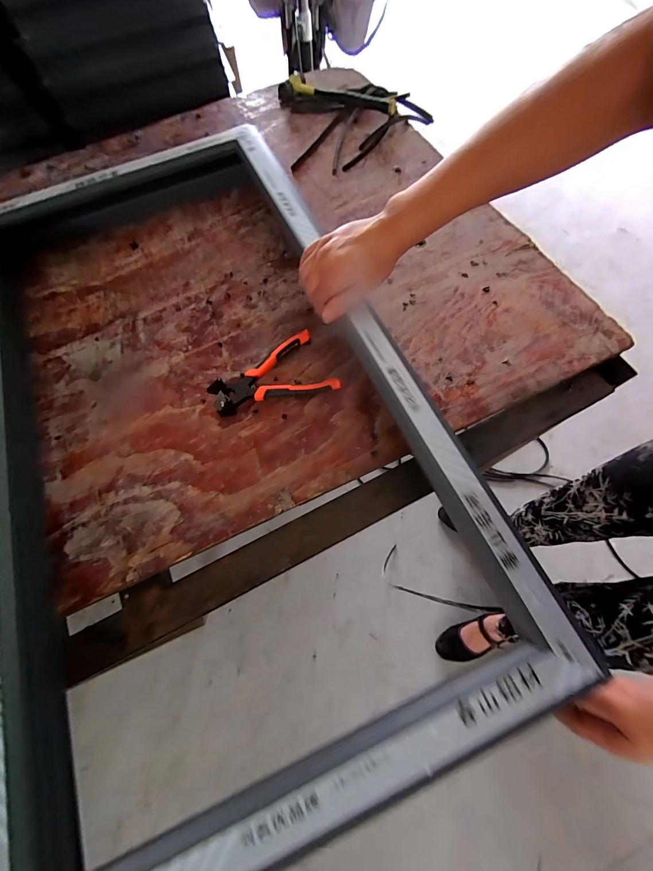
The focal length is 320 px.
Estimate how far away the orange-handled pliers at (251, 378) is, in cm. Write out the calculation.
Opposite edges: (208, 393), (310, 334)
Real size across the line of sight ≈ 16.1 cm
Size in pixels = sqrt((310 - 208)^2 + (393 - 334)^2) = 118 px
Distance from the camera = focal length * real size / size in pixels = 320 * 16.1 / 118 = 43.7 cm
